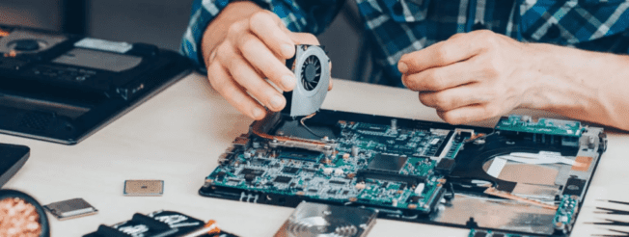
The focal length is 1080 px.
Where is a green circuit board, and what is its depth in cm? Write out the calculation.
Position in the image: (348, 167)
Edge pixels: (207, 176), (456, 151)
Span in the image = √((456 - 207)² + (176 - 151)²) = 250 px
True span ≈ 20.2 cm
Depth = focal length × true span / span in the image = 1080 × 20.2 / 250 = 87.3 cm
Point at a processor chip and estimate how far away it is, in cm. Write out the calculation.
Position in the image: (70, 209)
Edge pixels: (43, 207), (97, 210)
Span in the image = √((97 - 43)² + (210 - 207)²) = 54 px
True span ≈ 4.2 cm
Depth = focal length × true span / span in the image = 1080 × 4.2 / 54 = 84.0 cm
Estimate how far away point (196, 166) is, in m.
0.915
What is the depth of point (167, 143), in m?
0.967
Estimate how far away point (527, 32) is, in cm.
117.6
